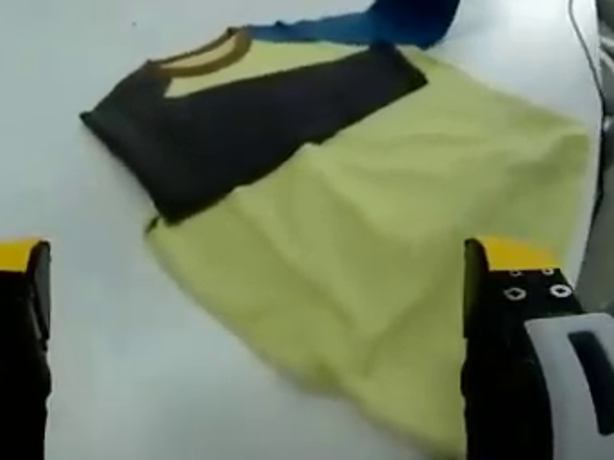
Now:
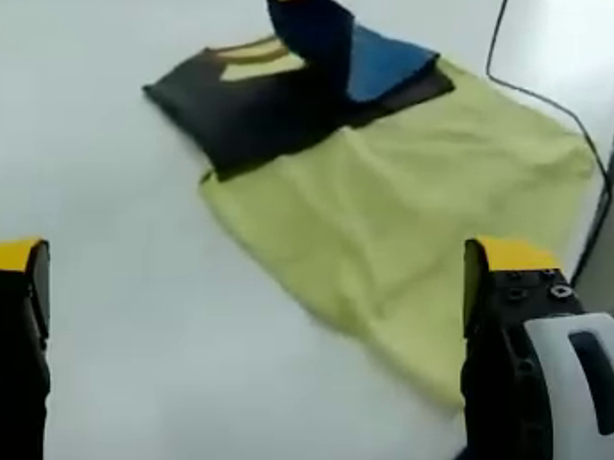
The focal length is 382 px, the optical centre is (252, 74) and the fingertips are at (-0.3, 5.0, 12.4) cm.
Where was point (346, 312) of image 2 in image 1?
[323, 369]
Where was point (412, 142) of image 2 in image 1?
[385, 152]
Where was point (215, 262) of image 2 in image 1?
[172, 321]
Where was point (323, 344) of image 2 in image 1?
[300, 405]
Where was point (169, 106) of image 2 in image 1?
[109, 137]
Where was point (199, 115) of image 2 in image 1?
[142, 146]
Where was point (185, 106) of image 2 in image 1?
[126, 136]
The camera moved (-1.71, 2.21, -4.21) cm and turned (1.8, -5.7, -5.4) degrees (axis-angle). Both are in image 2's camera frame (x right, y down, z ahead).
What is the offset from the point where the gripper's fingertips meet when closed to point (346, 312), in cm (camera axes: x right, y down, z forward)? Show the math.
Match in image 1: (323, 369)
Lens distortion: too large to triangulate
Estimated depth ≈ 18.3 cm
Right of the camera ≈ 5.4 cm
Down from the camera ≈ 13.6 cm
From the fingertips = (right, down, depth) − fingertips = (5.4, 13.6, 18.3) − (-0.3, 5.0, 12.4) = (5.7, 8.6, 5.9) cm
Between the fingers? no
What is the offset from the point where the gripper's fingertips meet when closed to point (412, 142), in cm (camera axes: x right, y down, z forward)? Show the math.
Match in image 1: (385, 152)
Lens distortion: noticeable, but triangulation still works here
With the camera's turn undone = (385, 152) rotated by (-1.8, 5.7, 5.4) degrees = (421, 183)
Shift in y = 183 − 142 = 41 px
Pixels from centre = 183 − 74 = 109 px
Depth = (focal length × move down − pixels from centre × move ahead) / shift = (382 × 2.21 − 109 × (-4.21)) / 41 = (844.22 − (-458.89)) / 41 = 1303.11 / 41 = 31.8 cm
Right of the camera ≈ 14.3 cm
Down from the camera ≈ 6.0 cm
From the fingertips = (right, down, depth) − fingertips = (14.3, 6.0, 31.8) − (-0.3, 5.0, 12.4) = (14.6, 1.0, 19.4) cm
Between the fingers? no
